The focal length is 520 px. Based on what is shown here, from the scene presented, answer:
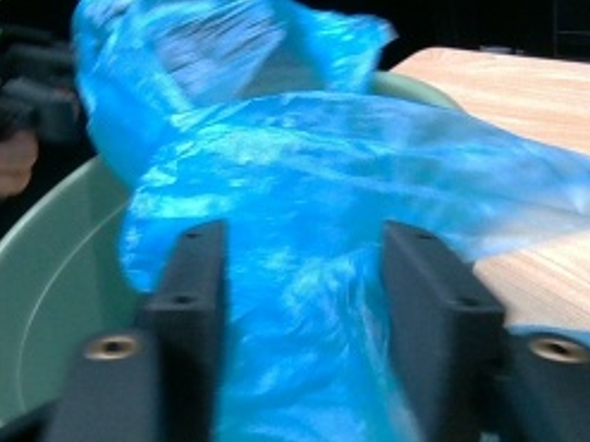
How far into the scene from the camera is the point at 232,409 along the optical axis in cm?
11.3

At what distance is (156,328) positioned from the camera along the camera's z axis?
0.074m

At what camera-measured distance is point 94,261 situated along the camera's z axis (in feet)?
0.919

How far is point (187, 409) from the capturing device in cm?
7.8

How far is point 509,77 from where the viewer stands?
60.4 cm

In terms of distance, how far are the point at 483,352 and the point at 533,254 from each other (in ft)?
1.140

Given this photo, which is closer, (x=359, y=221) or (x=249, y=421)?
(x=249, y=421)

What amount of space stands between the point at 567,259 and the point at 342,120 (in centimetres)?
29.8

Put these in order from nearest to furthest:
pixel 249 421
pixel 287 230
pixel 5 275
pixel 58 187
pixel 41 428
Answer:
pixel 41 428, pixel 249 421, pixel 287 230, pixel 5 275, pixel 58 187

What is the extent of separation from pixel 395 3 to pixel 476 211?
1676 mm

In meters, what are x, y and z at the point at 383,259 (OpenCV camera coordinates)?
(0.020, 0.009, 0.120)

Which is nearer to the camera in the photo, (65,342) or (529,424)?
(529,424)

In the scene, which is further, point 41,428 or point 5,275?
point 5,275

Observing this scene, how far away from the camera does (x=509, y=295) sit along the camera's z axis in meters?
0.371

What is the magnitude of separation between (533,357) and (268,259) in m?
0.072

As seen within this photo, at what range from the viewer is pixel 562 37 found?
1.604m

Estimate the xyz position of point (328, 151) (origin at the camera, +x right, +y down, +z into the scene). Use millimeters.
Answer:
(9, -20, 151)

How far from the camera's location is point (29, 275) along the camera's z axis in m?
0.250

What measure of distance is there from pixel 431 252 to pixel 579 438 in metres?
0.043

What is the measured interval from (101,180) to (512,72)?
497mm

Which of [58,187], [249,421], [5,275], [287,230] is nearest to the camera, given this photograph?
[249,421]

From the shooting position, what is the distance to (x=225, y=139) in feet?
0.518

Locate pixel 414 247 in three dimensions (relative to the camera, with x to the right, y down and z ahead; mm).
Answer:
(22, 5, 98)
